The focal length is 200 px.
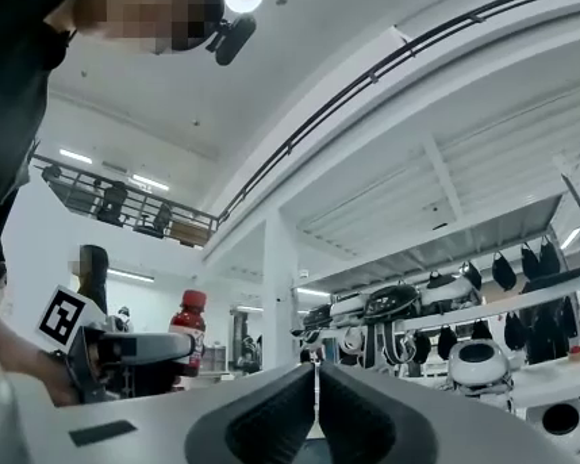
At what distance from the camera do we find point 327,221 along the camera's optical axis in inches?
103.94

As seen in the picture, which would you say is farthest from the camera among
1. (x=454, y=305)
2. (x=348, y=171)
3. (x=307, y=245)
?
(x=307, y=245)

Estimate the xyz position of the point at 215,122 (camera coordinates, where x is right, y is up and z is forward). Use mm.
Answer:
(-1533, 2244, 4020)

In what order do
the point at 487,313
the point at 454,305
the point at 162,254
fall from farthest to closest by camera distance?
the point at 162,254 > the point at 454,305 > the point at 487,313

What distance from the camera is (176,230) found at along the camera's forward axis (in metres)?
3.92

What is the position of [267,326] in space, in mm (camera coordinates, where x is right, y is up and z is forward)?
(-201, -755, 1547)

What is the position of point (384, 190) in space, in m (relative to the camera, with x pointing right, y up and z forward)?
(1.000, 0.477, 2.073)

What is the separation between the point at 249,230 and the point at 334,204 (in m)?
1.03

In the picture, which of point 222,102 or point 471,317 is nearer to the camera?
point 471,317

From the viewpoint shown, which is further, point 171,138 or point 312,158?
point 171,138

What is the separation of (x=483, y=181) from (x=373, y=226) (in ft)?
4.86

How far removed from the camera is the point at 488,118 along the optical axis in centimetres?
114.4

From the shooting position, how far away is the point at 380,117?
1.31m

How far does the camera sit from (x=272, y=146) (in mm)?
4271

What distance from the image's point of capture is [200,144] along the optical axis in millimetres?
4571

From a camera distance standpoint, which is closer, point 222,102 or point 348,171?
point 348,171

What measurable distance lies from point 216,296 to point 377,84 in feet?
16.27

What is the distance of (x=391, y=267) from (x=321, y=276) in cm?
50.5

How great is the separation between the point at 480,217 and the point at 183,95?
15.752 feet

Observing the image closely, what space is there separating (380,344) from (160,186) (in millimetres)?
6831

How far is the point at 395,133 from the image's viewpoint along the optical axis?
124.4 centimetres

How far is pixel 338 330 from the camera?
3.643ft

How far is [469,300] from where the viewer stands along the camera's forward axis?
731mm
